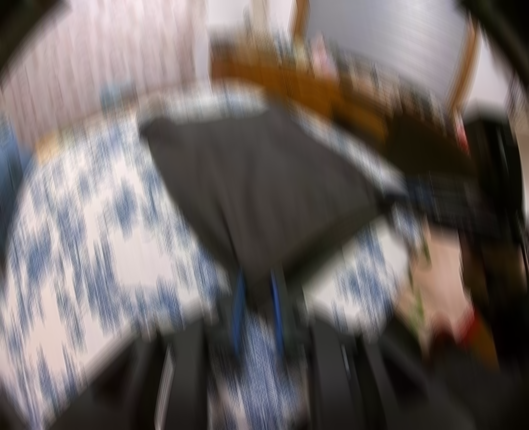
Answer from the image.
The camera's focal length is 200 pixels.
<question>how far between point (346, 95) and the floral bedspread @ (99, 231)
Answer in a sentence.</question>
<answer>The estimated distance from the floral bedspread @ (99, 231) to point (346, 95) is 135.9 cm.</answer>
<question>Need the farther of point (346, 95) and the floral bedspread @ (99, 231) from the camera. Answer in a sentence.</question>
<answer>In terms of distance to the camera, between point (346, 95) and the floral bedspread @ (99, 231) the larger belongs to point (346, 95).</answer>
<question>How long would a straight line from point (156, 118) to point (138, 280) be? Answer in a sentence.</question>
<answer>The distance separating point (156, 118) and point (138, 280) is roughly 20.6 cm.</answer>
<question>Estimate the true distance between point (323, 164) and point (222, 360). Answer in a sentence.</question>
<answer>The distance of point (323, 164) from point (222, 360) is about 19.6 cm.</answer>
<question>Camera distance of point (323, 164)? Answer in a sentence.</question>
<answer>Seen from the camera, point (323, 164) lies at a depth of 20.2 cm.</answer>
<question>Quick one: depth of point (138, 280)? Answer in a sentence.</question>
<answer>Seen from the camera, point (138, 280) lies at a depth of 11.7 cm.</answer>
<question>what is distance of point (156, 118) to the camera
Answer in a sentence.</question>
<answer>As far as I can tell, point (156, 118) is 21.5 cm from the camera.</answer>
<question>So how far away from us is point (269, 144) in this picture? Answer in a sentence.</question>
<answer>From the lens, point (269, 144) is about 20.8 cm away.</answer>
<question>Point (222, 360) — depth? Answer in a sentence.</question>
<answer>Point (222, 360) is at a depth of 9.5 cm.</answer>
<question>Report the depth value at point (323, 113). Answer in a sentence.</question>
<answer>From the lens, point (323, 113) is about 115.2 cm away.</answer>
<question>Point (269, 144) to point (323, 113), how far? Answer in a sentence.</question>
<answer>Measured point to point, point (269, 144) and point (323, 113) are 120.3 cm apart.</answer>
